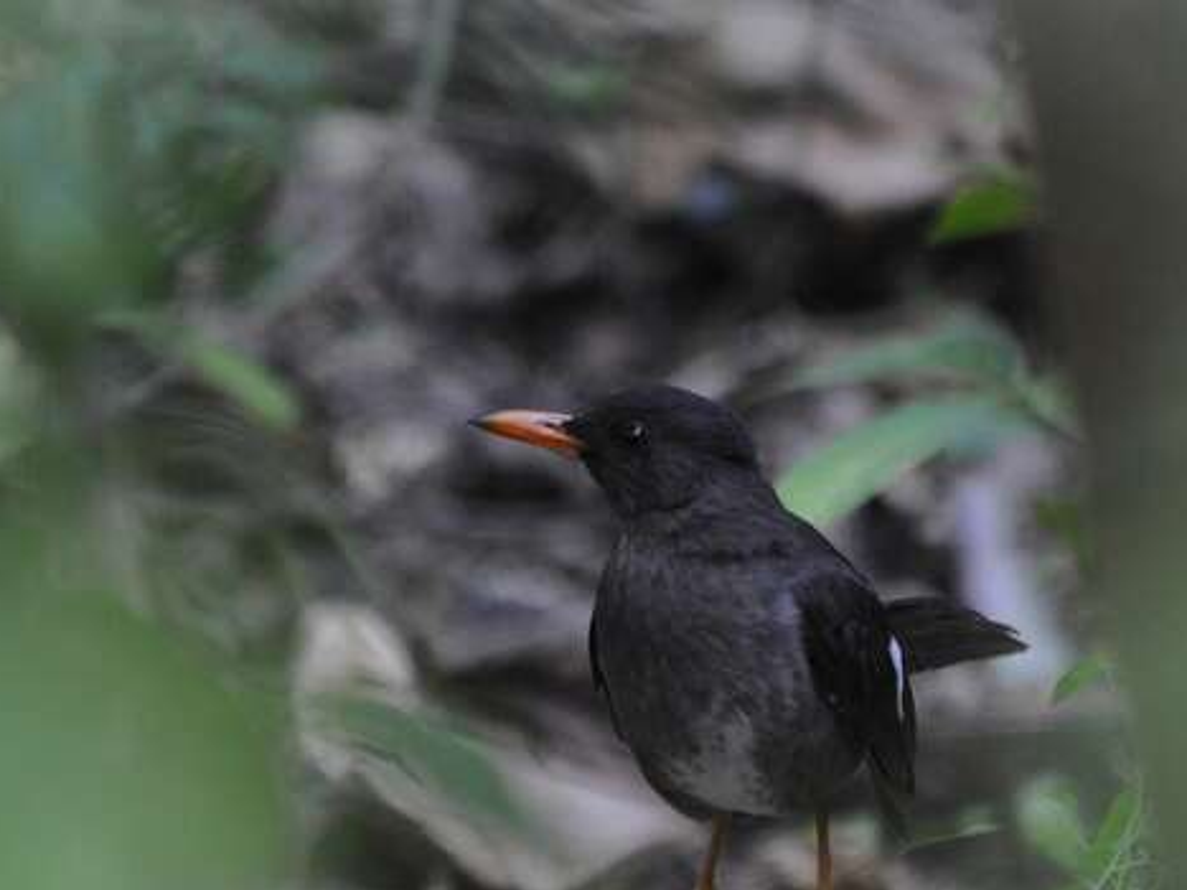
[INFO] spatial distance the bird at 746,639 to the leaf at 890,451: 0.091 m
